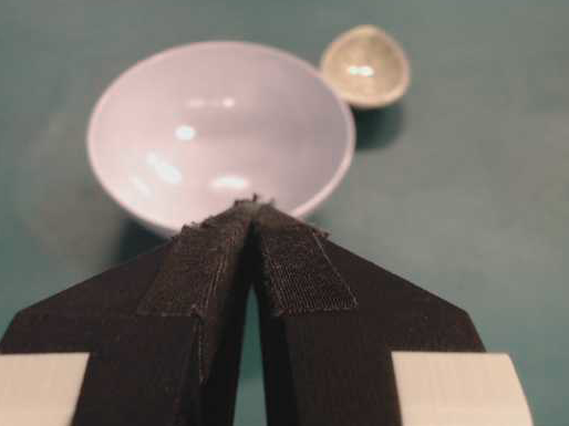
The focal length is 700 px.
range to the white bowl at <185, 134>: 41.2 cm.
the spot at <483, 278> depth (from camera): 38.0 cm.
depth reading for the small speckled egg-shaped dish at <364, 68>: 45.7 cm.
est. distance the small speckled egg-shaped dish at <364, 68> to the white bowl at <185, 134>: 12.8 cm.
